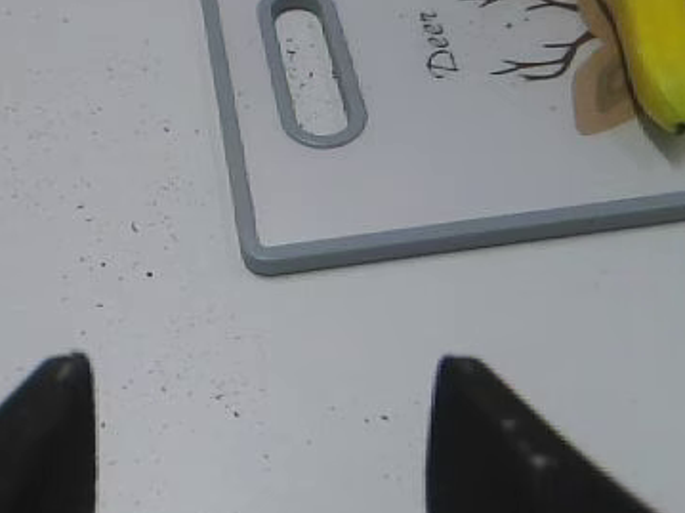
[request] What depth does the camera see point [535, 229] at, in inches? Tell me briefly.
[reply] The camera is separated from point [535, 229] by 15.5 in.
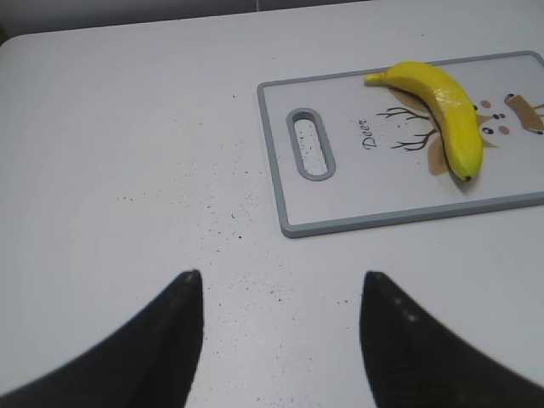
[request] What depth does the camera see point [316, 14] at, in inches? Tell me briefly.
[reply] The camera is separated from point [316, 14] by 23.9 in.
